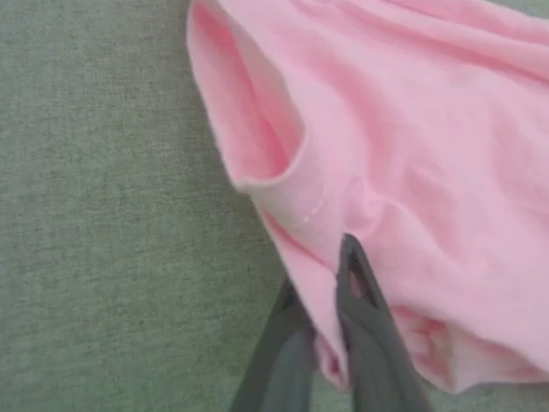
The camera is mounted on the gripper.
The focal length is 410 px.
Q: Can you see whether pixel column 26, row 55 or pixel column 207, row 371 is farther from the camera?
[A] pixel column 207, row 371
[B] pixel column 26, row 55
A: B
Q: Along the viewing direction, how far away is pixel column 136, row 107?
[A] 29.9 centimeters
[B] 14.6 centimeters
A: B
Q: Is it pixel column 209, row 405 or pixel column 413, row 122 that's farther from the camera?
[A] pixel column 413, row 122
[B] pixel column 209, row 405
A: A
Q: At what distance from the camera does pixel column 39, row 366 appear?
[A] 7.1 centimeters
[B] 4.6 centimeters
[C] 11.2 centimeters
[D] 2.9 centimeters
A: C
